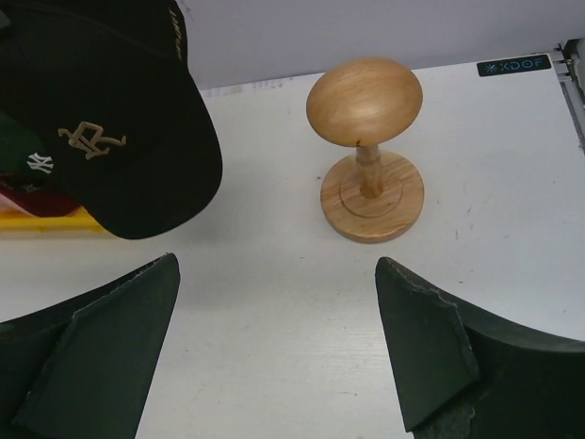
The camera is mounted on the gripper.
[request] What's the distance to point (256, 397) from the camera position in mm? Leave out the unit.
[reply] 487
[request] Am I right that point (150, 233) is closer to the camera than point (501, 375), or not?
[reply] no
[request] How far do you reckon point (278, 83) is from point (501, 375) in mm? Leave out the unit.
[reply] 752
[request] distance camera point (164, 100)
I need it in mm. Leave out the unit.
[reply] 326
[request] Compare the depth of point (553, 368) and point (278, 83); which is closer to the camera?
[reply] point (553, 368)
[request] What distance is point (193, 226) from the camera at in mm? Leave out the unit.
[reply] 632
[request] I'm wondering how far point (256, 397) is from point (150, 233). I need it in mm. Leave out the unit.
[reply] 267
